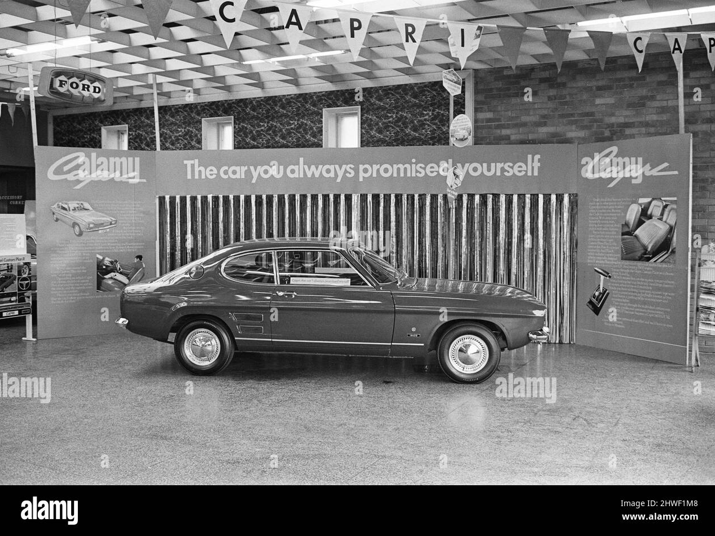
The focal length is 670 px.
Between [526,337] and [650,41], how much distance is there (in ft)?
13.7

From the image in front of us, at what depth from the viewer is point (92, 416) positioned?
540 centimetres

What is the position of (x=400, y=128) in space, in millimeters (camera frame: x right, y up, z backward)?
(749, 2406, -11474)

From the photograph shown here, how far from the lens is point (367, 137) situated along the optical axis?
11820 millimetres

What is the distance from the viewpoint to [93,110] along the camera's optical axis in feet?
46.4

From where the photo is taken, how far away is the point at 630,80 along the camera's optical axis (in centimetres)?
893

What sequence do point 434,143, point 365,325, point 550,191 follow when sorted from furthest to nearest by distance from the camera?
1. point 434,143
2. point 550,191
3. point 365,325

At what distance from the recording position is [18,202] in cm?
1448

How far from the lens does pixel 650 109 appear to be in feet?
28.9

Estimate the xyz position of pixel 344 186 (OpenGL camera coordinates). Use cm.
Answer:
(-18, 115, -938)

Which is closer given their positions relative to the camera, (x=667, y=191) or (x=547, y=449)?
(x=547, y=449)

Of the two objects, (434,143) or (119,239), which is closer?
(119,239)

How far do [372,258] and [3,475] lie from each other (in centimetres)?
404

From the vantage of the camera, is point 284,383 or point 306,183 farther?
point 306,183

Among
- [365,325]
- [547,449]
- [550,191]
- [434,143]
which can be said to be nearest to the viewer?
[547,449]

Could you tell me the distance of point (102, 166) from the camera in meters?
9.17

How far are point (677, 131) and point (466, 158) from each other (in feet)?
8.86

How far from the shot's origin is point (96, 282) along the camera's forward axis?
921cm

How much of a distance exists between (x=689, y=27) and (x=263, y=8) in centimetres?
512

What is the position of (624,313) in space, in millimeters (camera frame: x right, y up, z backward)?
(3247, -560, -8092)

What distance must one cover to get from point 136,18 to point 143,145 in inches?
240

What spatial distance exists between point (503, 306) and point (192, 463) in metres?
3.43

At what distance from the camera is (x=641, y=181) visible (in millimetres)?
7892
